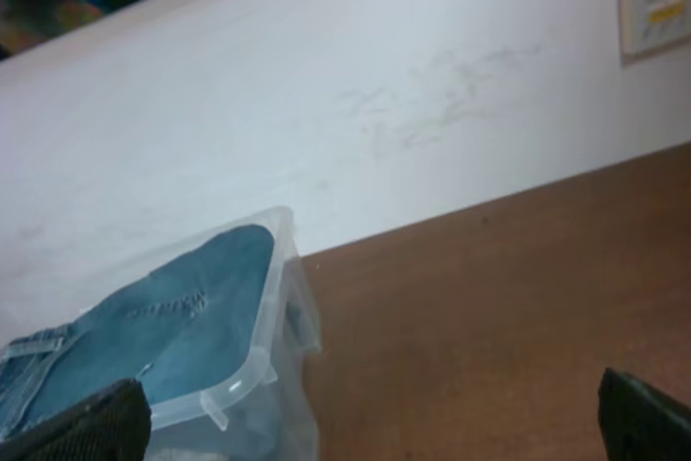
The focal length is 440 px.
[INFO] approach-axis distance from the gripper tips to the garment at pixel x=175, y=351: 0.18m.
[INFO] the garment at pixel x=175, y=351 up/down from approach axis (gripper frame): Down by 0.13m.
